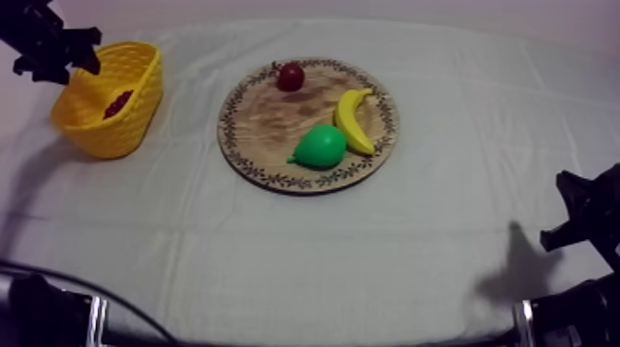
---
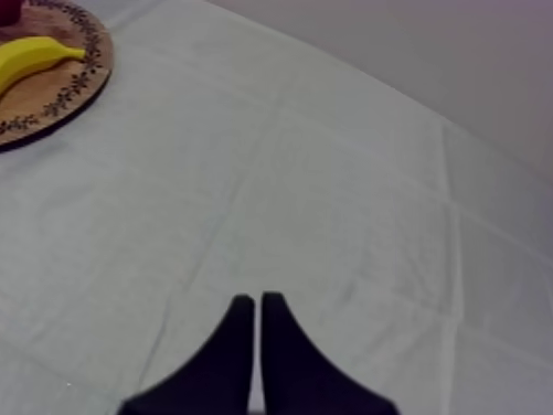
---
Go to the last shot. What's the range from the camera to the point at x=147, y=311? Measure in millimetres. ~271 mm
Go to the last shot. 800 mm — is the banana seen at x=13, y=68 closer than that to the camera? Yep
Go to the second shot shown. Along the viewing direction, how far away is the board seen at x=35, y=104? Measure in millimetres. ~372 mm
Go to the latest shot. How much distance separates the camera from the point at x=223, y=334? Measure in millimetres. ~83 mm
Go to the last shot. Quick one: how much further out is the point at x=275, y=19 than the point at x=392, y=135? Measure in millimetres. ~89 mm
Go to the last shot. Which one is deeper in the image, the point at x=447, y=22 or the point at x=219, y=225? The point at x=447, y=22
